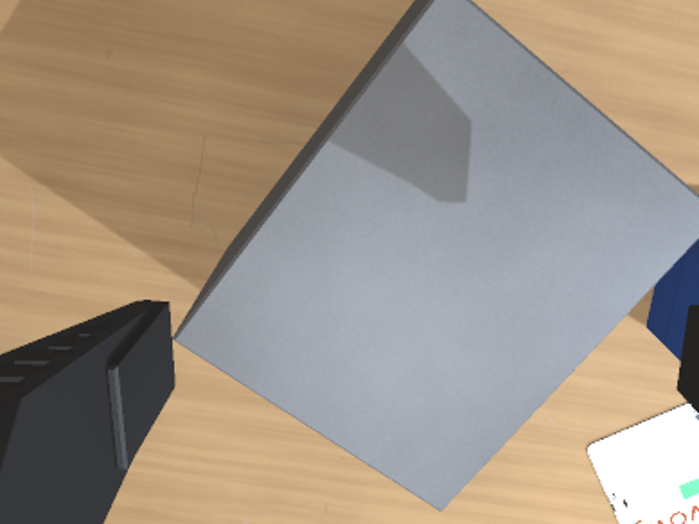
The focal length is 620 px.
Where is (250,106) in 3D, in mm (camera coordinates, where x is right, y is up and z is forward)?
(-32, 50, 197)

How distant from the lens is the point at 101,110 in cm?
19.8

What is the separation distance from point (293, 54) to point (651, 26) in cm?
11.4

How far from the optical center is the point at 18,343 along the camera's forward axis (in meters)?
0.227

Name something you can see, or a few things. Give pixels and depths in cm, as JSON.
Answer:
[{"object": "box", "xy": [441, 252], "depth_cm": 14.2}, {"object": "card", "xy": [667, 474], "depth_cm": 24.4}]

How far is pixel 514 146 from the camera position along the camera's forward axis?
0.133 m

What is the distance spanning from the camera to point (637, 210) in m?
0.138

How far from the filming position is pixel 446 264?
14.3cm

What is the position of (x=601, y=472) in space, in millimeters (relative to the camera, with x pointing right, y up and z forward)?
(98, -81, 244)

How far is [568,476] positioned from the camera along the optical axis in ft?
0.805

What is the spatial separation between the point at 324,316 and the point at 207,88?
0.092 metres

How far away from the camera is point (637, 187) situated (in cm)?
13.6

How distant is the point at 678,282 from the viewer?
0.660 feet
